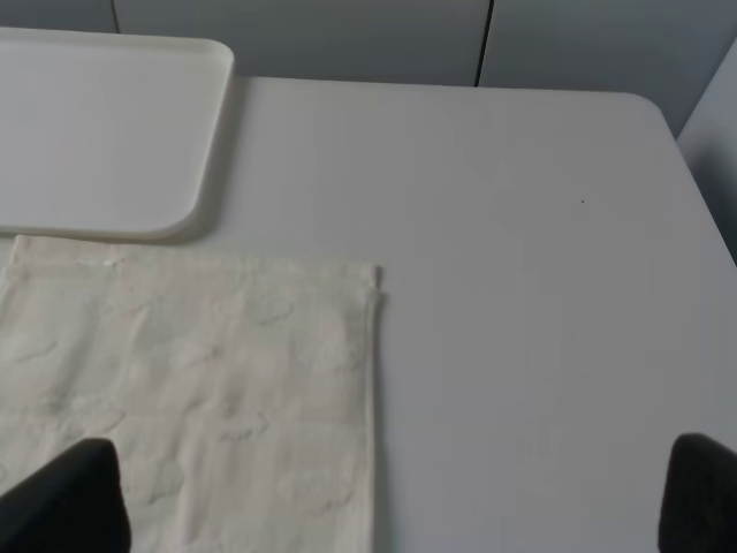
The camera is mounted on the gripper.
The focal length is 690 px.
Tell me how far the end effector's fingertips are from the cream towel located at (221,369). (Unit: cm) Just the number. 32.0
